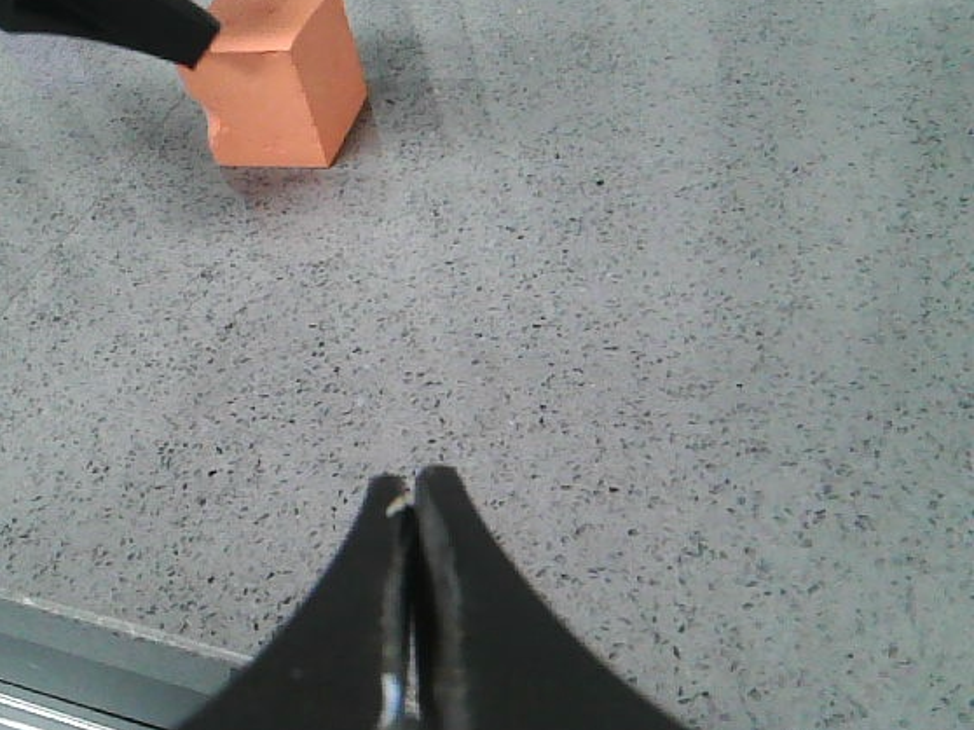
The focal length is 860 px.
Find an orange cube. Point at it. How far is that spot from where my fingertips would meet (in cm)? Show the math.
Where the fingertips would meet: pixel (432, 538), depth ≈ 11.7 cm
Orange cube: pixel (278, 82), depth ≈ 37.1 cm
Ahead = object depth − fingertip depth = 37.1 − 11.7 = 25.4 cm
Right of the fingertips ≈ -6.0 cm
Down from the fingertips ≈ -12.6 cm
Total distance = √(ahead² + right² + down²) = √(25.4² + (-6.0)² + (-12.6)²) = 29.0 cm
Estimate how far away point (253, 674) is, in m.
0.069
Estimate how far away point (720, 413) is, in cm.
26.7
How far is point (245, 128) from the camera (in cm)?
39.6
